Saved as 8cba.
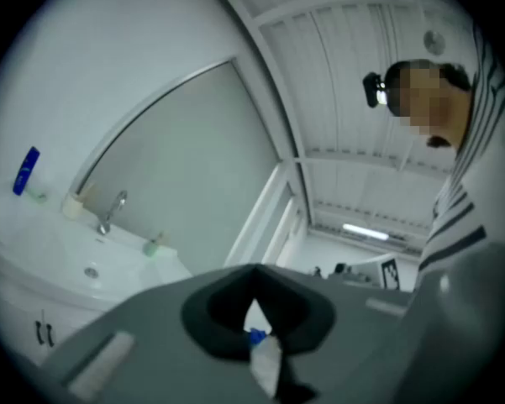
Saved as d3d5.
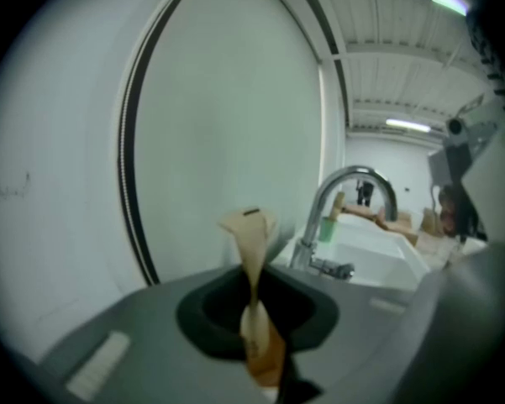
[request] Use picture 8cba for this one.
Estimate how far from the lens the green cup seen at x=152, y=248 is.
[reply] about 0.58 meters
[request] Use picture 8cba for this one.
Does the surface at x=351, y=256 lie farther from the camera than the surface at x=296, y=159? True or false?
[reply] true
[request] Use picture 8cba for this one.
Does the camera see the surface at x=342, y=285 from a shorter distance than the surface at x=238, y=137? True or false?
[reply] true
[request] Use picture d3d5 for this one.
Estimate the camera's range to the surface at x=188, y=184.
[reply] about 0.23 meters
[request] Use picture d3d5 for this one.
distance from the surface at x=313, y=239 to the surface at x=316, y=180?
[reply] about 1.20 meters
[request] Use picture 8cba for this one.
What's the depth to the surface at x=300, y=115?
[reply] about 1.47 meters
